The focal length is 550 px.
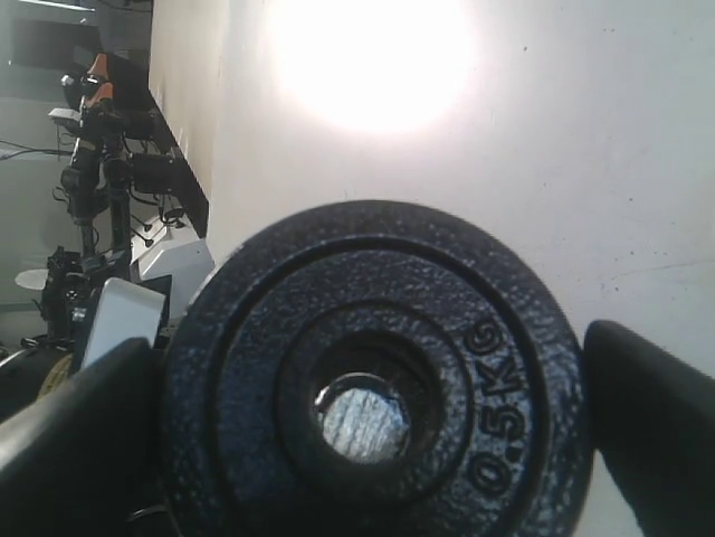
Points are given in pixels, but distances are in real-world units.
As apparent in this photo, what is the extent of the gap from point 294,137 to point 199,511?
0.527m

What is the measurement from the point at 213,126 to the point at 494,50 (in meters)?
0.799

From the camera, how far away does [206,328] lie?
0.097m

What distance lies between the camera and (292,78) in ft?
1.969

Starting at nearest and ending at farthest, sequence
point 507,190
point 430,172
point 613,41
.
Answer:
point 613,41
point 507,190
point 430,172

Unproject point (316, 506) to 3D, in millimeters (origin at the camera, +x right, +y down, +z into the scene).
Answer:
(-7, 43, 92)

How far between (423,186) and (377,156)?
7.3 cm

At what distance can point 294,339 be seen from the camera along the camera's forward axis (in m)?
0.098

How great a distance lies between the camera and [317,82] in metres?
0.532

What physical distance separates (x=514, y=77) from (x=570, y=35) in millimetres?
37

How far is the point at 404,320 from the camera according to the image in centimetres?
9.9

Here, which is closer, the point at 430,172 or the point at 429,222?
the point at 429,222

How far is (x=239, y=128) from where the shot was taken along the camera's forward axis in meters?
0.809

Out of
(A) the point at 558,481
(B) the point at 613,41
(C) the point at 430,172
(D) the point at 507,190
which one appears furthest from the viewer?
(C) the point at 430,172

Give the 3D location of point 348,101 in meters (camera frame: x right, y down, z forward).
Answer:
(-0.007, -0.122, 0.467)

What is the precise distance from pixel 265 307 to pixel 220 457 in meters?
0.026

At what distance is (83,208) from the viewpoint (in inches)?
56.73

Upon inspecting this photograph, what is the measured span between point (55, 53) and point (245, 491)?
432.2 cm

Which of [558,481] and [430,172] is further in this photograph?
[430,172]

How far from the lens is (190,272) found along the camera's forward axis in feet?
5.663

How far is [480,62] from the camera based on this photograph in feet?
1.003

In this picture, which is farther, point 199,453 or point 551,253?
point 551,253

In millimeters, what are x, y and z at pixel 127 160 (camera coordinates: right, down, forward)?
(-583, -215, 1416)
